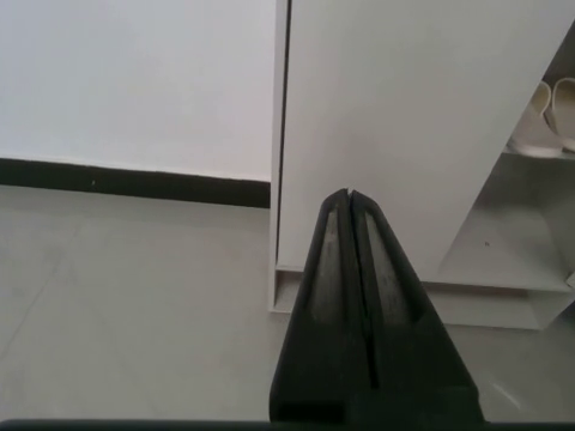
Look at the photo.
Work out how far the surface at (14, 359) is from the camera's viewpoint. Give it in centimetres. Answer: 54.2
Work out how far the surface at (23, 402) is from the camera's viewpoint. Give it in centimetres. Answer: 50.8
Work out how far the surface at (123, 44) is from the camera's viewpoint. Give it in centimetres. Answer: 56.0
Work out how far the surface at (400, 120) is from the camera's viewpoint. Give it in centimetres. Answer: 34.8
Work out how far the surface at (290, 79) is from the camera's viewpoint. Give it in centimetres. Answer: 32.6
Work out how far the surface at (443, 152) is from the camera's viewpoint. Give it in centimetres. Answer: 37.0
